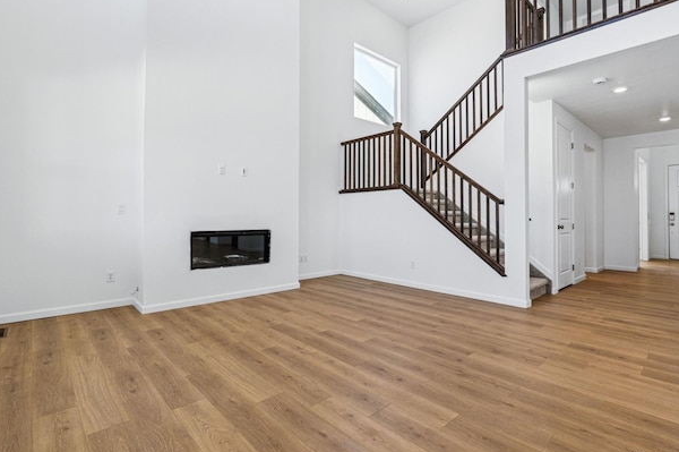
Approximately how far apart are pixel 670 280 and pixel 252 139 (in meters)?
6.81

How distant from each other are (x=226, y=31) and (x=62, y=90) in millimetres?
1901

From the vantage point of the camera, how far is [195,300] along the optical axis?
403cm

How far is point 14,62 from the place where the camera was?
11.0 feet

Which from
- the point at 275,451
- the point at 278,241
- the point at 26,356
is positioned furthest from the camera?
the point at 278,241

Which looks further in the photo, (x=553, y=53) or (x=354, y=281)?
(x=354, y=281)

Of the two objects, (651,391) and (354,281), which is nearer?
(651,391)

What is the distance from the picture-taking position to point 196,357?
8.25 ft

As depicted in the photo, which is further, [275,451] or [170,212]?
[170,212]

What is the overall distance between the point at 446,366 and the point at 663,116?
18.4ft

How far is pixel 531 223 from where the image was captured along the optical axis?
499 centimetres

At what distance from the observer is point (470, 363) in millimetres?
2413

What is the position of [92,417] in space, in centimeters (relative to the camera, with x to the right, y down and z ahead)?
(-124, 96, 174)

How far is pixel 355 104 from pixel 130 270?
4.77m

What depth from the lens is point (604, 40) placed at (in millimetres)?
3227

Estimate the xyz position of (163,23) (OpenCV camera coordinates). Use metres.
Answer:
(-1.92, -2.21, 3.81)

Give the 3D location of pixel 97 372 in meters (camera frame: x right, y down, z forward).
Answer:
(-1.58, 0.95, 2.27)

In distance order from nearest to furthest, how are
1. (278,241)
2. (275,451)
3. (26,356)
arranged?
(275,451)
(26,356)
(278,241)

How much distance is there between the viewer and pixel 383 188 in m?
5.39

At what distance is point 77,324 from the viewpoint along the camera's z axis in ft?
10.8

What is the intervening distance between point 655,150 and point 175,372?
36.6ft

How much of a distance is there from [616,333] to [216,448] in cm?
331

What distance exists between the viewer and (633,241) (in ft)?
21.5
